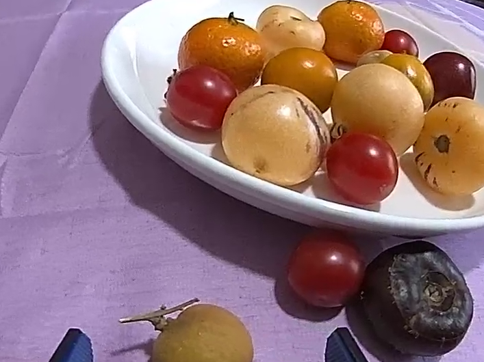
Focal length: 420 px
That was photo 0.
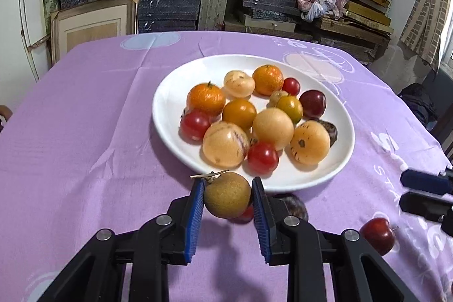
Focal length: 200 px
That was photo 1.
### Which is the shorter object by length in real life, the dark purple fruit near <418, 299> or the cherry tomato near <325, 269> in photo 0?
the cherry tomato

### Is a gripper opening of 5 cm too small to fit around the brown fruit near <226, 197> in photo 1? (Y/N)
N

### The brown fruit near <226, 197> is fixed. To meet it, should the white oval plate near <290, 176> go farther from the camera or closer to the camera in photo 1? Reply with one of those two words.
closer

